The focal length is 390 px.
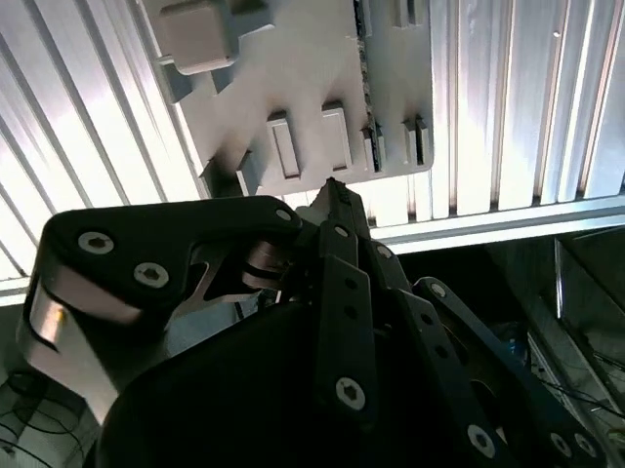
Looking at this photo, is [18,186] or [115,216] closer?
[115,216]

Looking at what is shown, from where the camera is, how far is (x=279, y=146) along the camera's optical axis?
33.4 cm

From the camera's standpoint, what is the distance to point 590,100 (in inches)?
12.55

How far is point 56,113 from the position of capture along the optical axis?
341 millimetres

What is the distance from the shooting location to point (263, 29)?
29.5 cm

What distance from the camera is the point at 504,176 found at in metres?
0.36

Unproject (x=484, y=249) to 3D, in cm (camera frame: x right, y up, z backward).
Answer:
(60.4, -6.4, -134.2)

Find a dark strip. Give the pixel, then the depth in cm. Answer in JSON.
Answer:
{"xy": [363, 69], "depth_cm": 29.9}

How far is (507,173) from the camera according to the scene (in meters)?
0.36

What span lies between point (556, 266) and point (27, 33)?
4.990ft

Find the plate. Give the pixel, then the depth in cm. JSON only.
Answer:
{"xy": [391, 108], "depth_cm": 32.3}

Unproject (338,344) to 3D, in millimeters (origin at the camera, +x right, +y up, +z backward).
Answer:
(5, -22, -75)

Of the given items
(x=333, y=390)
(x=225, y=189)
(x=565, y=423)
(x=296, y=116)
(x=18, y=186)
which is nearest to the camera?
(x=333, y=390)

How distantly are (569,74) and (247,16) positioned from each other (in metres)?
0.26

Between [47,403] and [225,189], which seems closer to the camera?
[225,189]

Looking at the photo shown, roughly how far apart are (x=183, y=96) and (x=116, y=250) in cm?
25.9

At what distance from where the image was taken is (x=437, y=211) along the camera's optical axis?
1.247ft

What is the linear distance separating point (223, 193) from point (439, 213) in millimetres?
209

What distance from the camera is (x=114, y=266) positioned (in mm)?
73
